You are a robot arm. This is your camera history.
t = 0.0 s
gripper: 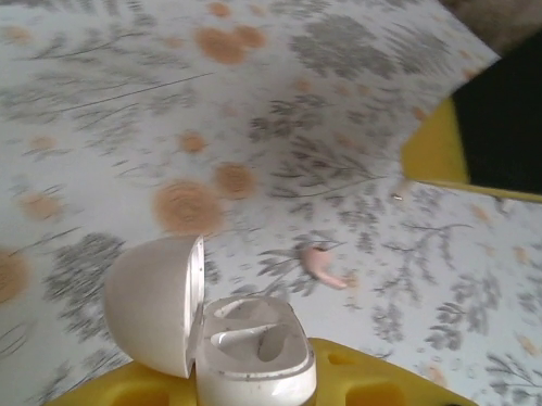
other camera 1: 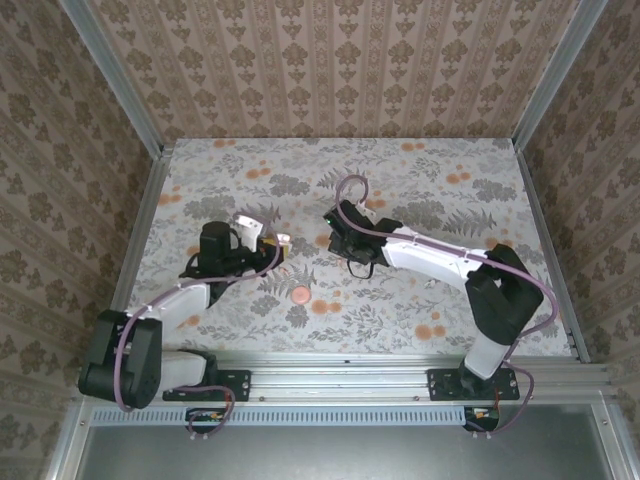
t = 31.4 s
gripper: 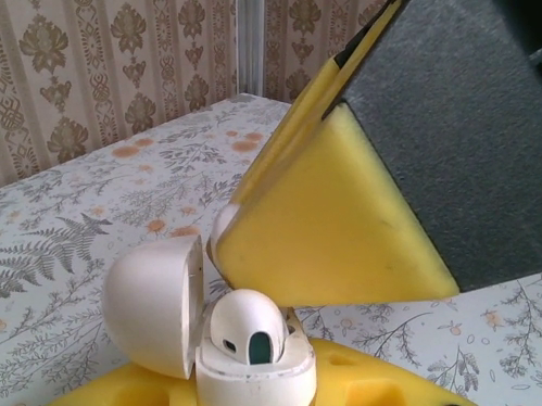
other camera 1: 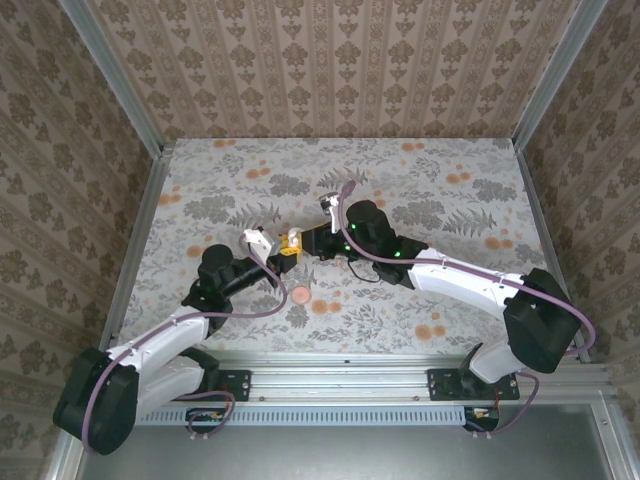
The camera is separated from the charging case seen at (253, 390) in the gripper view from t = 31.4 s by 2.4 inches.
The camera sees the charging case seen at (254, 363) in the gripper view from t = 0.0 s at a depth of 2.6 inches.
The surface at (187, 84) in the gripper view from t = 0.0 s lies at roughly 12.2 inches from the camera.
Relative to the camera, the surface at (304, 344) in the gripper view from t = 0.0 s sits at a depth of 2.8 inches.
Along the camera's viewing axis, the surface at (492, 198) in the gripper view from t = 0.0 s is 16.0 inches out.
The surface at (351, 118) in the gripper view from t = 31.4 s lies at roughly 2.5 inches from the camera.
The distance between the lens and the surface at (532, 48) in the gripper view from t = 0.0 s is 5.6 inches.
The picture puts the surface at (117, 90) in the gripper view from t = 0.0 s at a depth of 10.9 inches.
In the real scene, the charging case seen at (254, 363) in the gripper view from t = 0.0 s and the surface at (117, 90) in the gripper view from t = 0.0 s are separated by 10.0 inches, point to point.
